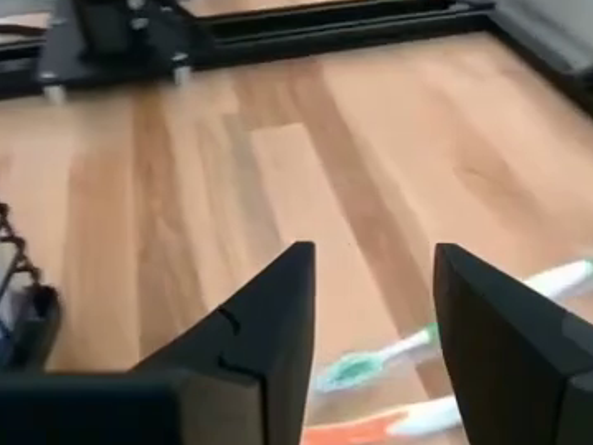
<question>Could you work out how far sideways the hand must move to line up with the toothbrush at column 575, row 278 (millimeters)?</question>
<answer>Right by 134mm</answer>
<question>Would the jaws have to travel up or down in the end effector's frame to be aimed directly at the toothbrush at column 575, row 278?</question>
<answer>Down</answer>
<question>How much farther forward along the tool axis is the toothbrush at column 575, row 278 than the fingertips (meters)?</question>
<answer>0.170m</answer>
